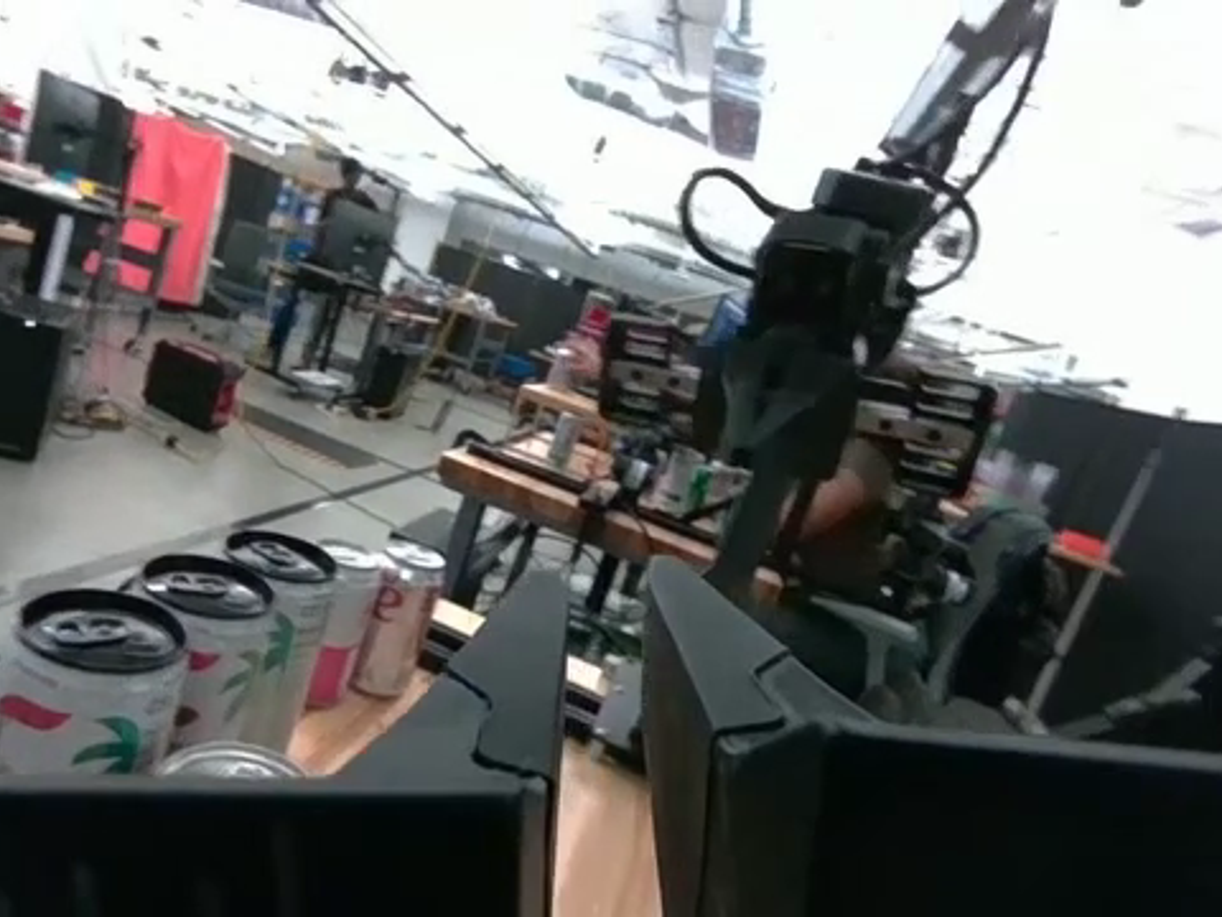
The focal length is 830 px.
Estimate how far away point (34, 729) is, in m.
0.250
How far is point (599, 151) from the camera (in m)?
5.193
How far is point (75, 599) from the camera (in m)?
0.284
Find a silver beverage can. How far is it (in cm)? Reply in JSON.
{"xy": [406, 599], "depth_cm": 68.6}
